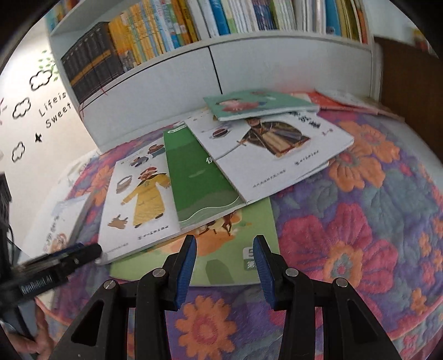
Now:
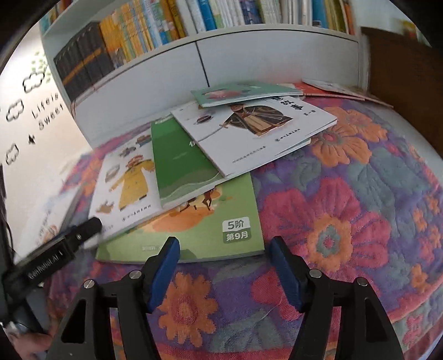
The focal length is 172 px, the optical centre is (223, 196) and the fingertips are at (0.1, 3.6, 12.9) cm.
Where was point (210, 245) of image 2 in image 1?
[230, 272]
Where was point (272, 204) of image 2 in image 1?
[291, 231]
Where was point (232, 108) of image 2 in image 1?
[249, 123]
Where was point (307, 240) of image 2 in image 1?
[324, 267]
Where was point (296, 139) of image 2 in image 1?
[315, 162]
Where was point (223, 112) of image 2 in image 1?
[239, 127]
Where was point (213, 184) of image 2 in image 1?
[233, 208]
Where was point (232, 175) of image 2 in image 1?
[252, 200]
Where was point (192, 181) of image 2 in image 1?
[211, 204]
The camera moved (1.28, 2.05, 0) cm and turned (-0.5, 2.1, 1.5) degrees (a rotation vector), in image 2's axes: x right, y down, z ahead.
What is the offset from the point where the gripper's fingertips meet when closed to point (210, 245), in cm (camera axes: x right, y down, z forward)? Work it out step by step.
In image 1: (230, 272)
Lens distortion: too large to triangulate
Depth ≈ 12.7 cm
Right of the camera ≈ -1.0 cm
Down from the camera ≈ 3.8 cm
From the fingertips = (right, down, depth) − fingertips = (-1.0, 3.8, 12.7) − (0.1, 3.6, 12.9) = (-1.1, 0.2, -0.2) cm
Would closing now pinch that exact spot? yes
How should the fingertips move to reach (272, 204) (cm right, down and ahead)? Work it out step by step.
In image 1: (291, 231)
Lens distortion: too large to triangulate
Depth ≈ 14.0 cm
Right of the camera ≈ 4.2 cm
Down from the camera ≈ 0.7 cm
From the fingertips = (right, down, depth) − fingertips = (4.2, 0.7, 14.0) − (0.1, 3.6, 12.9) = (4.1, -2.9, 1.1) cm
Would closing now pinch that exact spot? no
